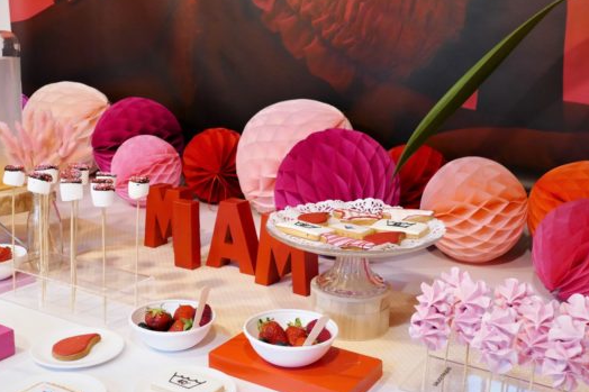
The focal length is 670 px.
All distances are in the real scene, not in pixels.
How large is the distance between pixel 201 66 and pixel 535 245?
1.13 m

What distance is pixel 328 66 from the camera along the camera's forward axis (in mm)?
1730

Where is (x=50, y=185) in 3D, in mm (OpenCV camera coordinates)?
(-404, -17, 1085)

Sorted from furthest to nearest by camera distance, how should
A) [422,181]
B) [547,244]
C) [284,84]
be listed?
[284,84], [422,181], [547,244]

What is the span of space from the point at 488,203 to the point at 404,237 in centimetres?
35

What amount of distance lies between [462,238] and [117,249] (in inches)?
28.0

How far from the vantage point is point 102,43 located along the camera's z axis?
212 centimetres

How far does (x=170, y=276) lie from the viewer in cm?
127

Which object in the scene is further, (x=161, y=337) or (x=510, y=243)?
(x=510, y=243)

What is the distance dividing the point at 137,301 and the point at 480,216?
0.66m

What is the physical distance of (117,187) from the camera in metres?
1.66

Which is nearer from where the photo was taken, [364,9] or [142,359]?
[142,359]

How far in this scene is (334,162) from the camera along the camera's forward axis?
4.33 feet

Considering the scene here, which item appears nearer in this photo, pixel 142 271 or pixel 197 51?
pixel 142 271

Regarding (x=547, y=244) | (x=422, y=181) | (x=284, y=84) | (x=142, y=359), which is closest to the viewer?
(x=142, y=359)

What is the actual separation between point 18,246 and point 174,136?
0.70 m

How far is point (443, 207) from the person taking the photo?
4.31 feet

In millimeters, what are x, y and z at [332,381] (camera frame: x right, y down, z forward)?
(46, 227, 824)

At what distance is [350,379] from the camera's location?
32.8 inches

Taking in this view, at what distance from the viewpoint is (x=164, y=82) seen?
79.9 inches

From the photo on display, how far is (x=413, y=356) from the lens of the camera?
0.96m

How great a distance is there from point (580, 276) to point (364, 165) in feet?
1.41

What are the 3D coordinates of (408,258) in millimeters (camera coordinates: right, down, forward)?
(238, 132, 1417)
